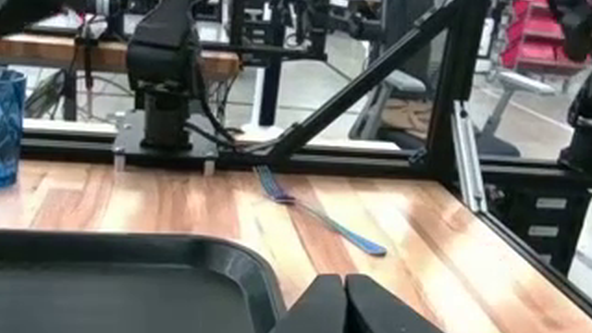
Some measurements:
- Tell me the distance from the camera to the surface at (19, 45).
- 1.572 meters
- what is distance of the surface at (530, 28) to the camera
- 4.245 meters
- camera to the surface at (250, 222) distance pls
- 0.610 meters
